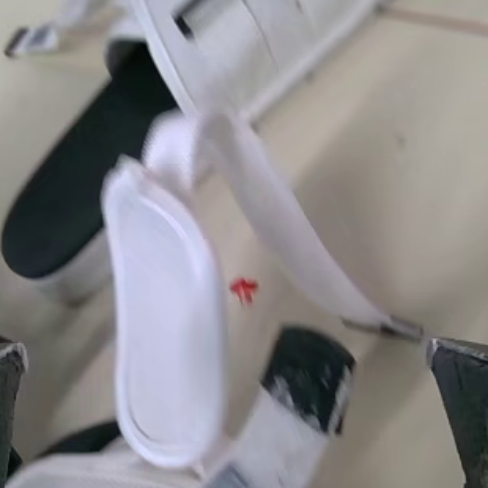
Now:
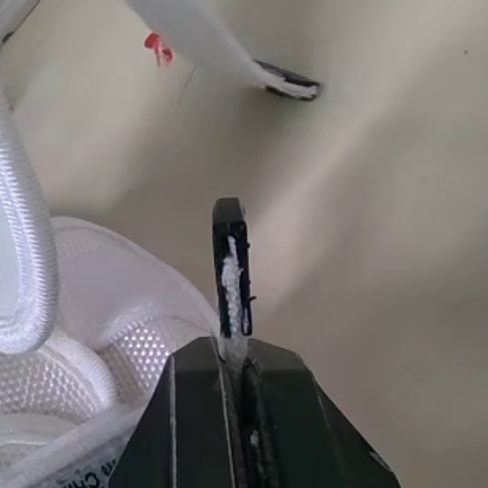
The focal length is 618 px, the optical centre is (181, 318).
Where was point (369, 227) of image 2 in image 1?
[433, 454]
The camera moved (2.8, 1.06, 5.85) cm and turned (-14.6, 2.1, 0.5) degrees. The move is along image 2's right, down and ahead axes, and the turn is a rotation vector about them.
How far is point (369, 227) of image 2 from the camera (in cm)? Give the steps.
Same point in image 1: (433, 454)
Lens distortion: small
With the camera's turn undone = (433, 454) rotated by (14.6, -2.1, -0.5) degrees = (402, 292)
Shift in y = 292 - 227 = 65 px
Pixels from centre = 292 - 318 = -26 px
Depth = (focal length * move down - pixels from centre * move ahead) / shift = (618 * 1.06 - (-26) * 5.85) / 65 = (655.08 - (-152.1)) / 65 = 807.18 / 65 = 12.4 cm
